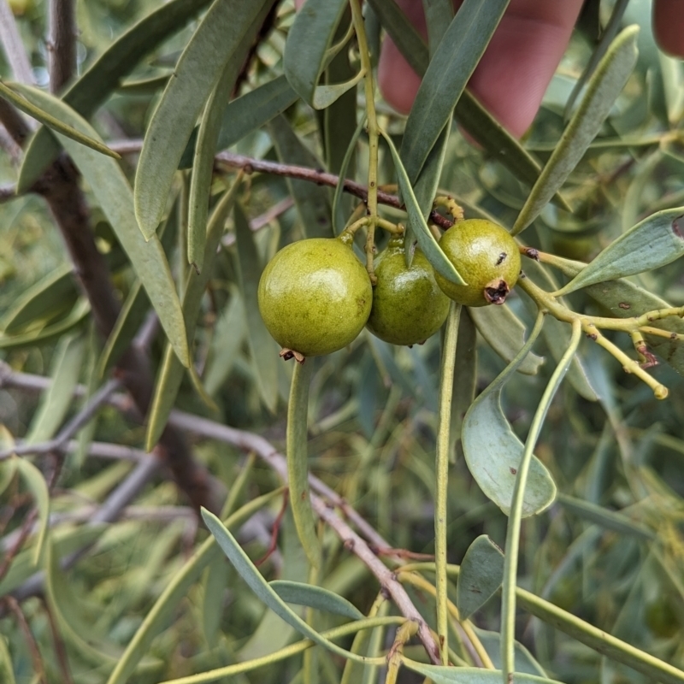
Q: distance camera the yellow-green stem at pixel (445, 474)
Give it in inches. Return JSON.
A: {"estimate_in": 5.8}
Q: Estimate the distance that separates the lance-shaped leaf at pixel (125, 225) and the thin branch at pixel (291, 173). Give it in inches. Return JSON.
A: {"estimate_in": 1.5}
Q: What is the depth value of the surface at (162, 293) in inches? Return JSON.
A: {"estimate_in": 6.5}
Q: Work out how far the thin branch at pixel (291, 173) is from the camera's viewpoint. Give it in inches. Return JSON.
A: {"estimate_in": 7.5}
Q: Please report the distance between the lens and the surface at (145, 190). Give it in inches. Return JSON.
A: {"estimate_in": 6.0}
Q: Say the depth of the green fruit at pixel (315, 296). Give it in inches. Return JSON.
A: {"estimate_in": 6.0}
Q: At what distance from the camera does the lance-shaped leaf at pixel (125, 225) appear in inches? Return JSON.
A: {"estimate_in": 6.9}
